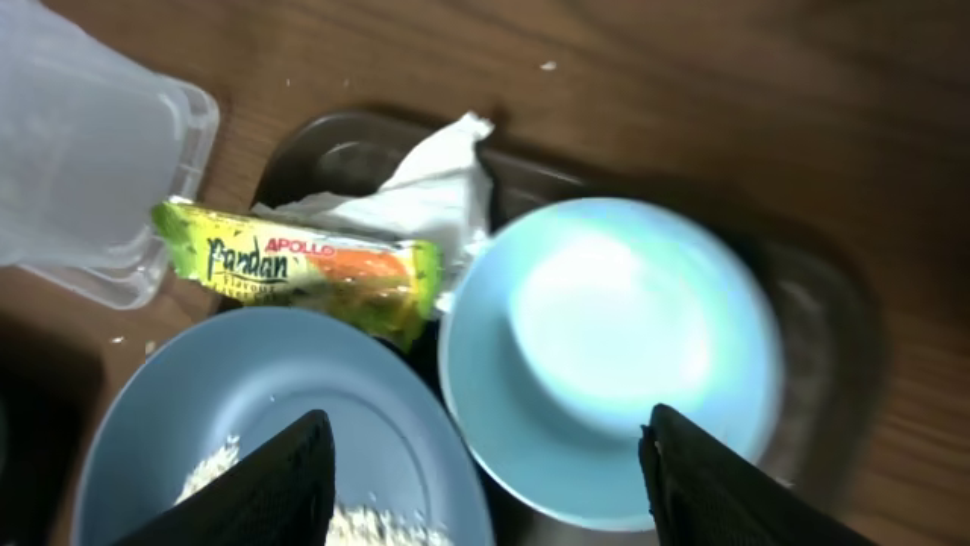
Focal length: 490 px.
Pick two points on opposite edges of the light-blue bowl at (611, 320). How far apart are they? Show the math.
Actual size ~ 12.1 cm
Edges: (470, 447), (747, 270)
Size in the image = sqrt((747 - 470)**2 + (447 - 270)**2) = 329 px
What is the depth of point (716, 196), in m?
0.227
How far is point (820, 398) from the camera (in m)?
0.205
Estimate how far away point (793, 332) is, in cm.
21.1
